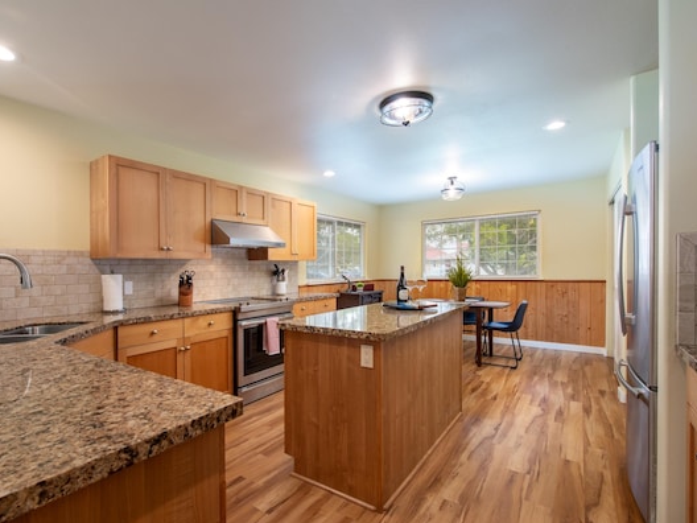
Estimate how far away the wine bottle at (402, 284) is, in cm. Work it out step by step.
Edges: (402, 265), (402, 302)
Real size ≈ 28.9 cm
Apparent size = 302 - 265 = 37 px
Focal length ≈ 360 px
Distance = focal length × real size / apparent size = 360 × 28.9 / 37 = 281.2 cm
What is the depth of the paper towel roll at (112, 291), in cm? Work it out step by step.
Edges: (112, 273), (113, 312)
Real size ≈ 31.3 cm
Apparent size = √((113 - 112)² + (312 - 273)²) = 39 px
Distance = focal length × real size / apparent size = 360 × 31.3 / 39 = 288.9 cm
